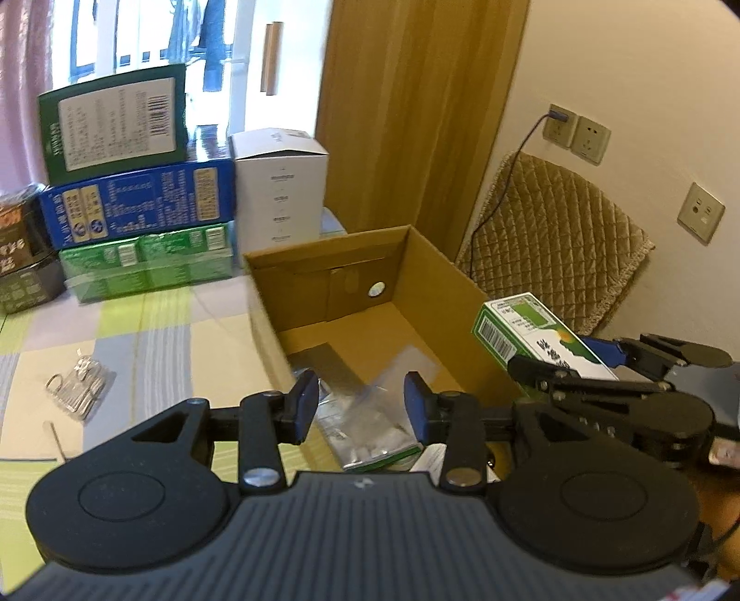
How far back from the lens is the spot at pixel (125, 47)? Use a full sentence.
The z-distance from the camera to the spot at pixel (125, 47) is 105.7 centimetres.
Check which of the spot at pixel (218, 461) and the spot at pixel (589, 413) is farther from the camera. Use a full sentence.
Between the spot at pixel (218, 461) and the spot at pixel (589, 413), the object deeper in the scene is the spot at pixel (218, 461).
Roughly how much farther back than the spot at pixel (311, 170) is the spot at pixel (421, 46)? Use a full sentence.
The extra depth of the spot at pixel (421, 46) over the spot at pixel (311, 170) is 9.9 centimetres.
The spot at pixel (421, 46) is how far from the spot at pixel (281, 568)? Use a full sentence.
Measured in 3D, the distance from the spot at pixel (281, 568) to the spot at pixel (421, 46) is 76.2 centimetres.
Depth to the spot at pixel (281, 568), please. Use a full sentence.
The camera is separated from the spot at pixel (281, 568) by 3.8 centimetres.
distance from camera to the spot at pixel (557, 139)? Use a full sentence.
The camera is separated from the spot at pixel (557, 139) by 64.2 centimetres.
dist the spot at pixel (218, 461) to the spot at pixel (311, 170)? Use a full sentence.
A string stretched from the spot at pixel (218, 461) to the spot at pixel (311, 170) would measure 38.4 centimetres.
